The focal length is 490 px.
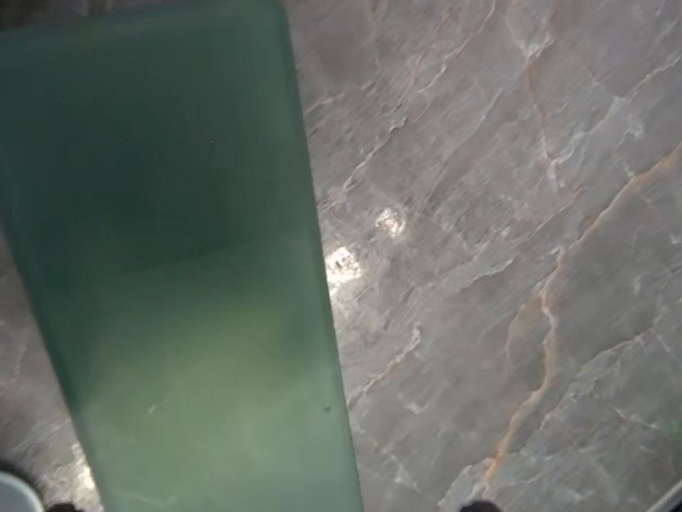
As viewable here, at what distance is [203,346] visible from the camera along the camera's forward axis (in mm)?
115

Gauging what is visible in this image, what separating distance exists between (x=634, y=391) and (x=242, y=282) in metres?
0.183

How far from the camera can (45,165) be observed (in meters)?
0.093

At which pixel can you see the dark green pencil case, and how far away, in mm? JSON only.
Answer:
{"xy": [163, 273], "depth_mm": 108}

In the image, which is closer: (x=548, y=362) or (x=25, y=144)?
(x=25, y=144)

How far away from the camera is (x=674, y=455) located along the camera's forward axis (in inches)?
9.66

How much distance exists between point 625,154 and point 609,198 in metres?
0.015

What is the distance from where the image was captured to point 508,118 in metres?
0.165

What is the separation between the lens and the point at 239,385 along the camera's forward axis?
121mm

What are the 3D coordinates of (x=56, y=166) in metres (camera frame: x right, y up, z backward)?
(-0.059, 0.017, -0.094)

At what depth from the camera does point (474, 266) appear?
0.176 meters

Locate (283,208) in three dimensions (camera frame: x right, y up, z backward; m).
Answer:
(-0.014, 0.010, -0.114)

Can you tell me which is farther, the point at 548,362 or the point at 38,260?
the point at 548,362

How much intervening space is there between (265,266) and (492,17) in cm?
9.9

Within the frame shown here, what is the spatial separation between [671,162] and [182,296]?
0.589ft

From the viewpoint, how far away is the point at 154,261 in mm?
106

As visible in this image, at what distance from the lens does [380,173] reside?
15.3 cm

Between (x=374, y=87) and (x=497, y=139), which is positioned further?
(x=497, y=139)
